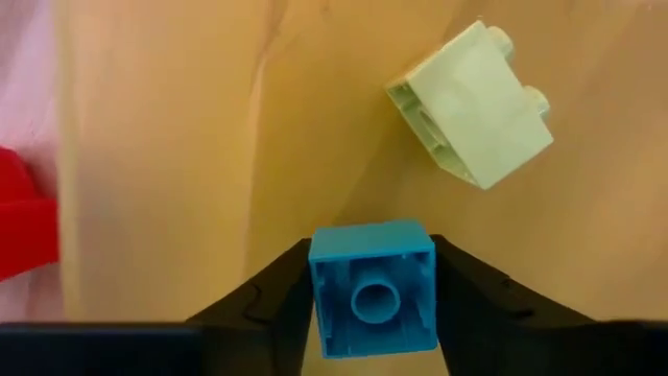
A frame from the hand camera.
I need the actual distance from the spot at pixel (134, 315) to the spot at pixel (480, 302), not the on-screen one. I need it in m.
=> 0.118 m
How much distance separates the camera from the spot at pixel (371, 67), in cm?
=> 10.3 cm
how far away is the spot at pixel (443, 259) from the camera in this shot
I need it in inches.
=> 3.4 in
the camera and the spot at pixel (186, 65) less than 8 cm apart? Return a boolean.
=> false
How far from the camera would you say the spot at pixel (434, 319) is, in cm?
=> 8.8 cm
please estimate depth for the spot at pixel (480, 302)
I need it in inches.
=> 2.7 in
